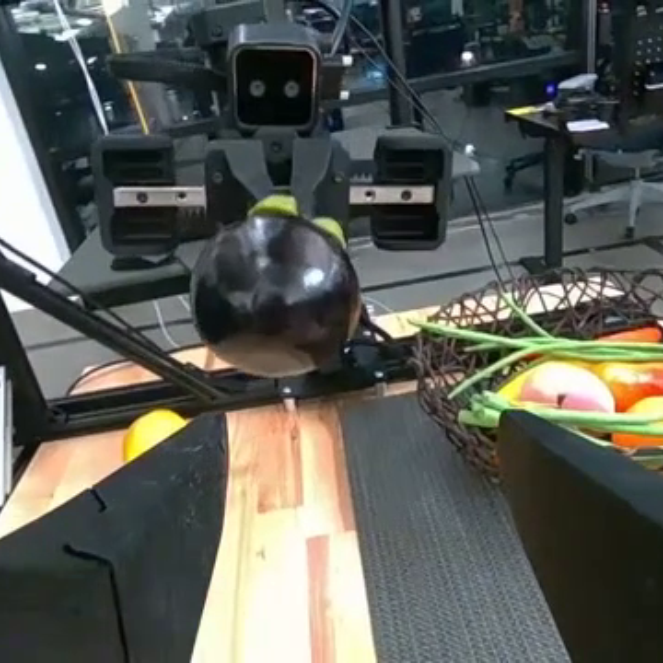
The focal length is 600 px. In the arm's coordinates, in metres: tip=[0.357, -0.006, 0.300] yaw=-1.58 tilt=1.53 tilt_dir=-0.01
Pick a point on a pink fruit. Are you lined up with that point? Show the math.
Pink fruit: pixel (564, 387)
Going straight down, the gripper lands: below the image
Error right in the image: about 0.168 m
Error up in the image: about 0.347 m
Image right, in the arm's axes = (cos(yaw), sin(yaw)) = (cos(-1.58), sin(-1.58)) = (-0.009, -1.000)
Image up, in the arm's axes = (-sin(yaw), cos(yaw)) = (1.000, -0.009)
Move = error right * image right + error up * image up = 0.168 * (-0.009, -1.000) + 0.347 * (1.000, -0.009) = (0.345, -0.171) m
Target = tip + move = (0.357, -0.006) + (0.345, -0.171) = (0.702, -0.177) m
Distance to move = sqrt(0.345^2 + (-0.171)^2) = 0.385 m
Lined up (within 0.02 m)? 0.385 >= 0.02, so no
